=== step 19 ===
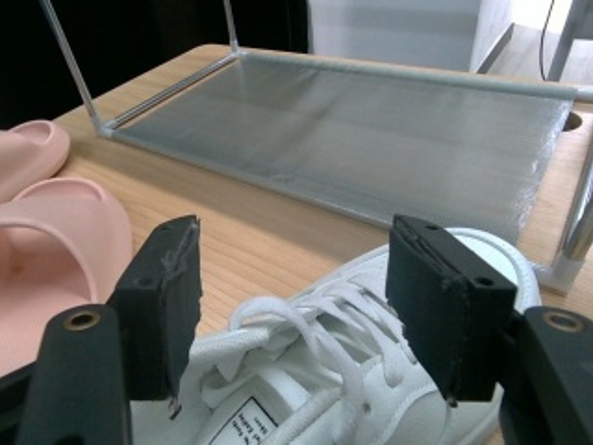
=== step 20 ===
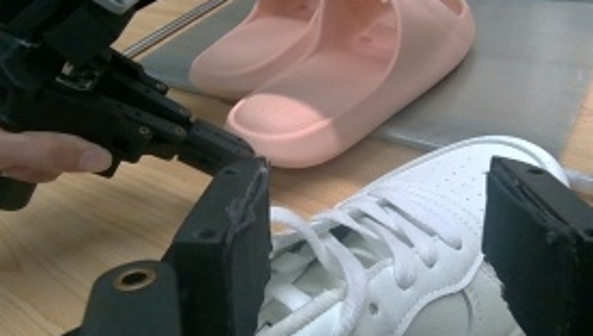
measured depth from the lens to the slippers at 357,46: 37.6 cm.
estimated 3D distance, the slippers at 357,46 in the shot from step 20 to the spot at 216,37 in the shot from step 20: 20.6 cm.
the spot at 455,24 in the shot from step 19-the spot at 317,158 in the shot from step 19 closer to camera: The spot at 317,158 in the shot from step 19.
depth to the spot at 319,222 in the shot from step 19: 32.1 cm.
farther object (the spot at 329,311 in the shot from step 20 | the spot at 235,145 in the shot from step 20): The spot at 235,145 in the shot from step 20.
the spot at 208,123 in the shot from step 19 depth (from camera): 46.0 cm.
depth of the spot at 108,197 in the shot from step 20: 35.1 cm.
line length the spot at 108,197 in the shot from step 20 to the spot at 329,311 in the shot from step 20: 26.7 cm.
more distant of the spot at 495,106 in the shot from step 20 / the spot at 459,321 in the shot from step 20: The spot at 495,106 in the shot from step 20.
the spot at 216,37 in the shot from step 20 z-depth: 52.2 cm.
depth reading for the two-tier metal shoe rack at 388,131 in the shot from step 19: 40.8 cm.
